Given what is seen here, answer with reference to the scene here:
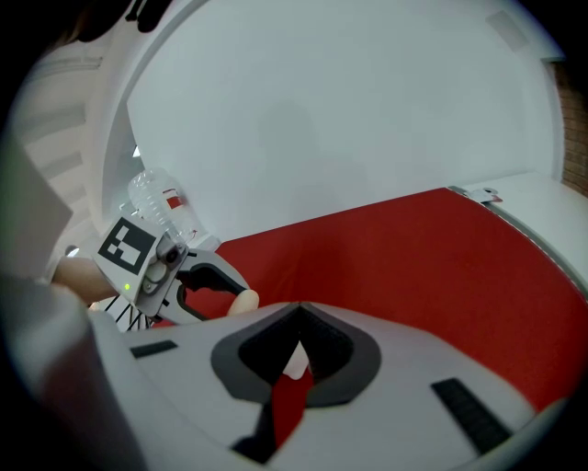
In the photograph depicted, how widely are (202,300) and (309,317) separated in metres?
0.453

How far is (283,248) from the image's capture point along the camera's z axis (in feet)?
1.518

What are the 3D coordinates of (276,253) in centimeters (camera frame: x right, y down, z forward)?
(-6.7, 6.5, 45.5)

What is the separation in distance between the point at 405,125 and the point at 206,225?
1.035 meters

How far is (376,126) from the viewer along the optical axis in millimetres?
363

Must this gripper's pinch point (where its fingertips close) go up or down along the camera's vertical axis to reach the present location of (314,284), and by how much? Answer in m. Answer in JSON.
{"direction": "down", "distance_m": 0.057}

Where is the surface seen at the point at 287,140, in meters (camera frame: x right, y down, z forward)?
(-0.033, -0.338, 0.445)

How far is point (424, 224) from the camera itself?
295 mm

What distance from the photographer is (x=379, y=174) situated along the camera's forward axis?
43.9cm

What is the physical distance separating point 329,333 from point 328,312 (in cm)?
1.6

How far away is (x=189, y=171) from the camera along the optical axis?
1.874 feet

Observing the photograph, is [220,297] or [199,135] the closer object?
[220,297]

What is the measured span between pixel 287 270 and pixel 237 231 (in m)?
0.451

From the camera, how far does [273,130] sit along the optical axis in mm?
434

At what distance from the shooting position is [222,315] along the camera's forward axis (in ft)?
0.978

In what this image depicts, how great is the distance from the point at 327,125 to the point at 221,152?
1.434 feet

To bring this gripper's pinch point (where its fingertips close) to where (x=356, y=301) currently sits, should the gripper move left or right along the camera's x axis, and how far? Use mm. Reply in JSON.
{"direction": "right", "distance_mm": 112}

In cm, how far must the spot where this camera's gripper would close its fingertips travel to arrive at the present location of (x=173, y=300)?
13.7

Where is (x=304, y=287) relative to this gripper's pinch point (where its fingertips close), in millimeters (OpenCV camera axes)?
(25, 64, 186)

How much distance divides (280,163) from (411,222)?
0.478 meters

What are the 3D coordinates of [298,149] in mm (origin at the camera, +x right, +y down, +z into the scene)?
(6, -305, 456)

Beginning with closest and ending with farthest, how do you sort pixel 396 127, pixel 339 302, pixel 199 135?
pixel 339 302 → pixel 396 127 → pixel 199 135

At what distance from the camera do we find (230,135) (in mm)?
463

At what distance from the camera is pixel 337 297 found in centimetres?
24.0

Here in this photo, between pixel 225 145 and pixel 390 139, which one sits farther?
pixel 225 145

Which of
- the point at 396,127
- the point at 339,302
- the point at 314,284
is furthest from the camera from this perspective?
the point at 396,127

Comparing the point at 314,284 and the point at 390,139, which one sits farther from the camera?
the point at 390,139
